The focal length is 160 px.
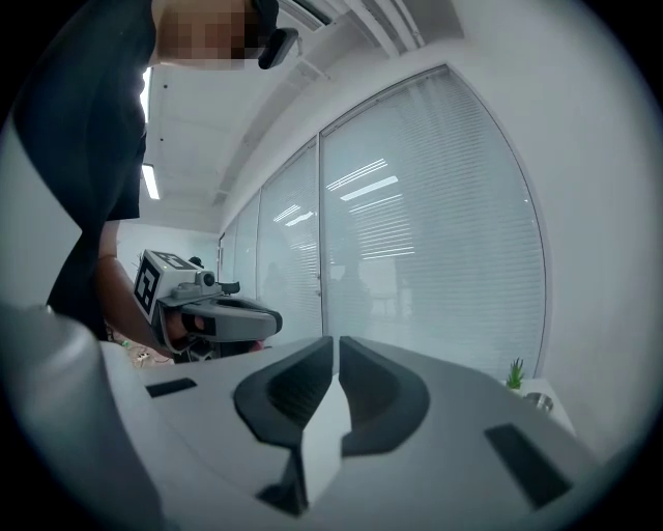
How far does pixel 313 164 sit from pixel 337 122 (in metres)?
0.393

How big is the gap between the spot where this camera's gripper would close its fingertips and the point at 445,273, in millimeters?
631

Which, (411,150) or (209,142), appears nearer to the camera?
(411,150)

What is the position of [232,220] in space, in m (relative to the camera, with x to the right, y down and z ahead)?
(-2.005, -0.785, 2.717)

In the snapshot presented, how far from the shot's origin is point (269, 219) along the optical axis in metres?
1.530

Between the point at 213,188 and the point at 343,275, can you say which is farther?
the point at 213,188

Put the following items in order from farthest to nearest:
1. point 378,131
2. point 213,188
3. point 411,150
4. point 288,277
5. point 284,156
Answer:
1. point 213,188
2. point 284,156
3. point 288,277
4. point 378,131
5. point 411,150

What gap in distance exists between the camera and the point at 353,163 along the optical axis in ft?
2.873

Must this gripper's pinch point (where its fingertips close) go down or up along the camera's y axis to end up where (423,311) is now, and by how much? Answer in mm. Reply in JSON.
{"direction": "down", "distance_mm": 162}

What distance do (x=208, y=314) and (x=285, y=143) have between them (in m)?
2.044

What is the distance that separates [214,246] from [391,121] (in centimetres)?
443.8

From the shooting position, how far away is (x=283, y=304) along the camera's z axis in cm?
121.4

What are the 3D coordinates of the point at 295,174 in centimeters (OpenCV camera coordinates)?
(-34.9, -77.2, 129.0)

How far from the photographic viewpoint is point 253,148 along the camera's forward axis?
230.0cm

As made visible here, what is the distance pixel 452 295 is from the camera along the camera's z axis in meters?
0.524

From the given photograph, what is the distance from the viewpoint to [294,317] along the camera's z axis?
109.5cm

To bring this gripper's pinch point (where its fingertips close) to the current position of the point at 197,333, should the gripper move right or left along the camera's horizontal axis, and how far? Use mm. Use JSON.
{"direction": "left", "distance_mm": 135}

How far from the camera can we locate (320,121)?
1.134 metres

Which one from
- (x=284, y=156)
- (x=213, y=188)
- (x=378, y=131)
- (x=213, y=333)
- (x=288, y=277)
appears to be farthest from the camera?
(x=213, y=188)

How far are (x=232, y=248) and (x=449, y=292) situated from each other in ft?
9.937

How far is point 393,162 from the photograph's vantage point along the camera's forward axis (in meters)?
0.714

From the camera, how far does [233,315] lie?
5.04 inches

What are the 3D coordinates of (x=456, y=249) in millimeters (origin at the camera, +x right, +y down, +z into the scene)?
(483, -43, 528)

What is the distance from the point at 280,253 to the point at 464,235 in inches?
50.03

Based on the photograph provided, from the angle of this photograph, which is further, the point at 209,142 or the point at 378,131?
the point at 209,142

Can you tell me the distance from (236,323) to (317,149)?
4.422 ft

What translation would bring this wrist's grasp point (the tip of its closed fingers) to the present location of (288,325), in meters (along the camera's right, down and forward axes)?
(-0.352, 0.454, 1.039)
